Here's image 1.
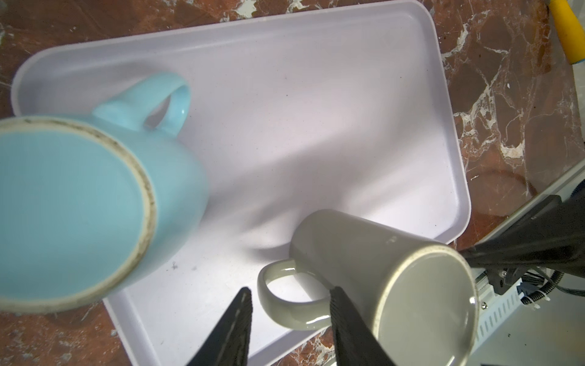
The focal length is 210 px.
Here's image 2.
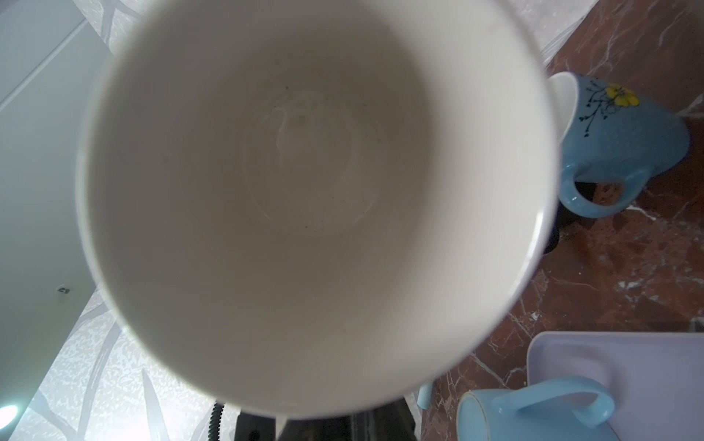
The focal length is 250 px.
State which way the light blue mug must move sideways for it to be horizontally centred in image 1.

Right.

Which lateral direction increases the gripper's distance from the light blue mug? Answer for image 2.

Left.

